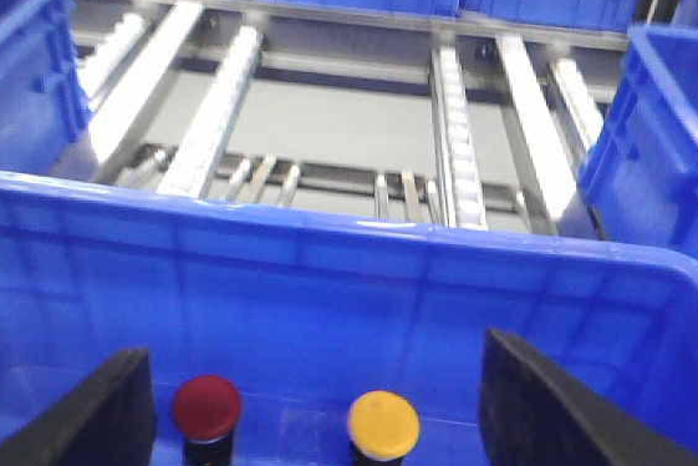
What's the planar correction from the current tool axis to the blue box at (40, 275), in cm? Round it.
Move 16 cm to the left and 9 cm down.

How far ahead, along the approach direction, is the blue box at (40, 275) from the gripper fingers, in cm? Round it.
24 cm ahead.

